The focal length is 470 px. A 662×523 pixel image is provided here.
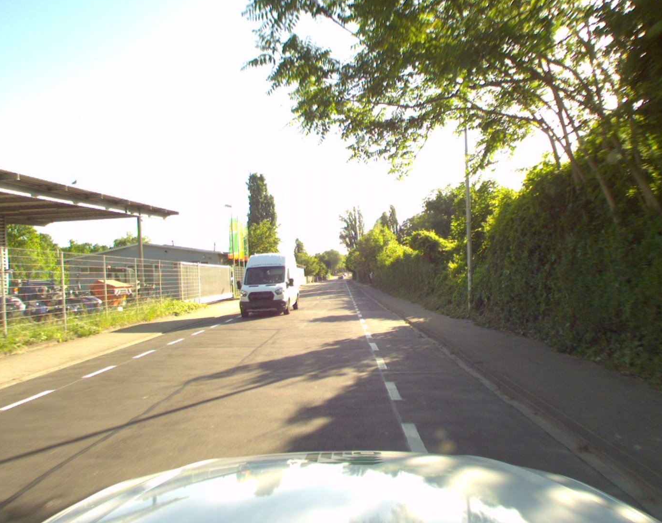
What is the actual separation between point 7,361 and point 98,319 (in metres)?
5.86

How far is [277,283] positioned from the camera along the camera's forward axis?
2034cm

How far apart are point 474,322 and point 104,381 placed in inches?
380

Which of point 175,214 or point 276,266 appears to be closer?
point 276,266

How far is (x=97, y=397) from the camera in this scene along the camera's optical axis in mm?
6391

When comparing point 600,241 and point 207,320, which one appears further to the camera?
point 207,320

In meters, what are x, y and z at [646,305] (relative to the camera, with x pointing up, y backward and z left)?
(-0.58, -6.08, -4.17)

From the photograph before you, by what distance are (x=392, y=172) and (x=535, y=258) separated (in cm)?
348

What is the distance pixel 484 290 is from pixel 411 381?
781 centimetres

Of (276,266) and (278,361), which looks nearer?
(278,361)

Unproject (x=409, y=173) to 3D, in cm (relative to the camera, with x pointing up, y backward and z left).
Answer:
(187, -1010, -170)

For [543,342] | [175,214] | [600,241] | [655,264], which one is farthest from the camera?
[175,214]

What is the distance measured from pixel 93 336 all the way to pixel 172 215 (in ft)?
49.0

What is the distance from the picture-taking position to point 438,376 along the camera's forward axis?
7073 millimetres

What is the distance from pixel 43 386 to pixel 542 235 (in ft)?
31.1

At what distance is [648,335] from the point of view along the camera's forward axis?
6006 millimetres

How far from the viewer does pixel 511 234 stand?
35.3 feet

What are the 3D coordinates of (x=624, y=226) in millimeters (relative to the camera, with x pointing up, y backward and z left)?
(491, -6708, -4262)

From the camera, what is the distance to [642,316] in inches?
241

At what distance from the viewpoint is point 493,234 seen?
42.4 feet

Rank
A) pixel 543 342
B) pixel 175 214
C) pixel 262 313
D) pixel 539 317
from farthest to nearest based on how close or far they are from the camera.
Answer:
1. pixel 175 214
2. pixel 262 313
3. pixel 539 317
4. pixel 543 342

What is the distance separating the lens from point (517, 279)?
33.5 ft

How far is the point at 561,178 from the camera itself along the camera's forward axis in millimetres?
7291
